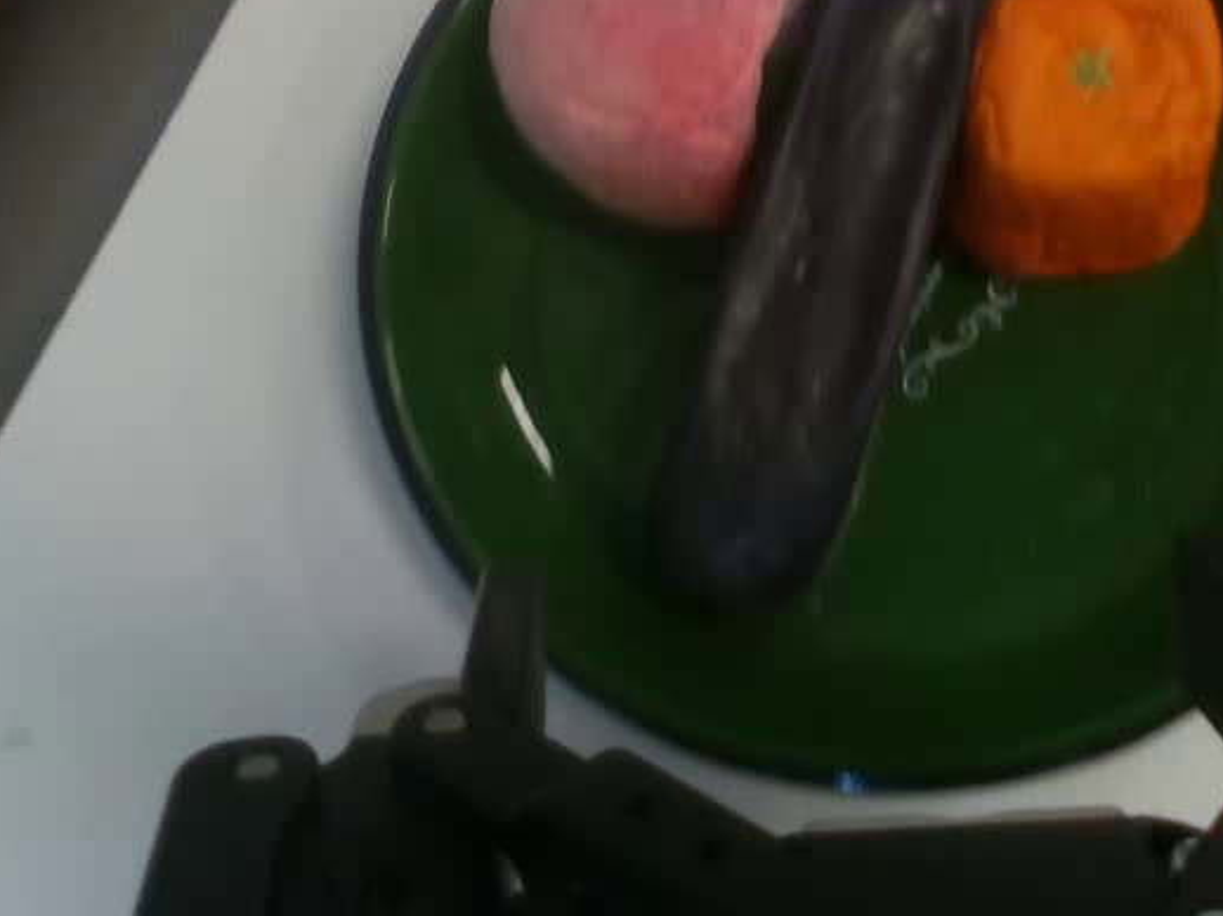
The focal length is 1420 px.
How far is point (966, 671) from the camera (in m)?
0.296
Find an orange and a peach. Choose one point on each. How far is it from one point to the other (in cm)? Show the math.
Orange: at (1082, 102), depth ≈ 28.3 cm
Peach: at (645, 46), depth ≈ 28.9 cm
Difference in the image plane ≈ 8.7 cm
Depth difference = 28.9 − 28.3 = 0.6 cm
Straight-line distance = √(difference in the image plane² + depth difference²) = √(8.7² + 0.6²) = 8.7 cm
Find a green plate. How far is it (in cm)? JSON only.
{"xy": [586, 397], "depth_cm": 33.1}
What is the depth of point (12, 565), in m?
0.345
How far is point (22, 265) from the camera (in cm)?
36.5
